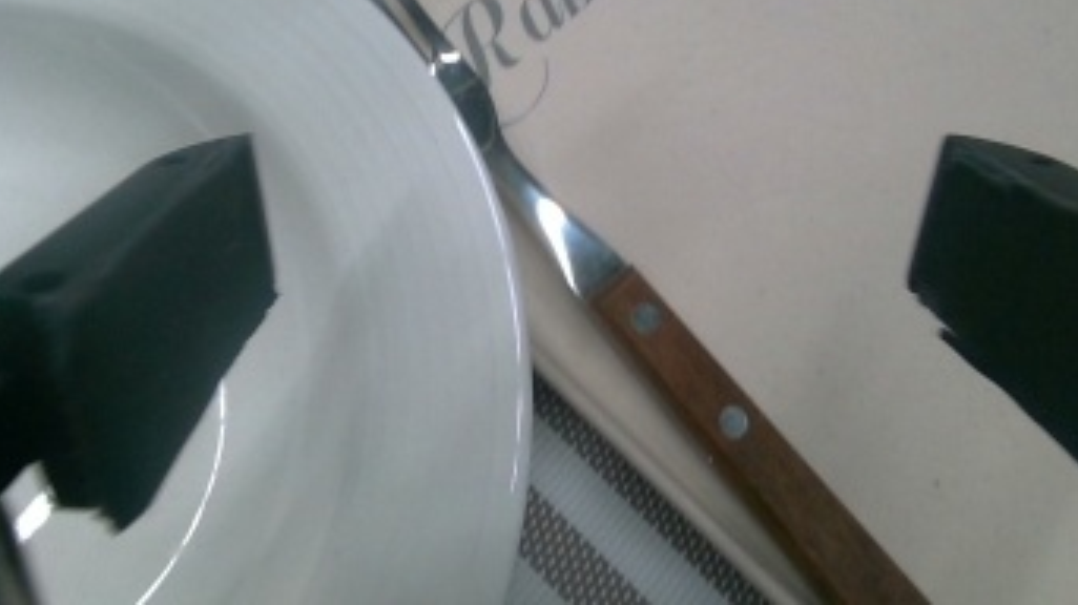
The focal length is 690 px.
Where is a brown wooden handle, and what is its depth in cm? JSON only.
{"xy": [833, 549], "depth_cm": 13.2}
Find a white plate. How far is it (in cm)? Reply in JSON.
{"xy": [115, 29], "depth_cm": 13.6}
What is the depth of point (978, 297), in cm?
8.3
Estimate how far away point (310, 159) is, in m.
0.13
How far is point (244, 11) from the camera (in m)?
0.13
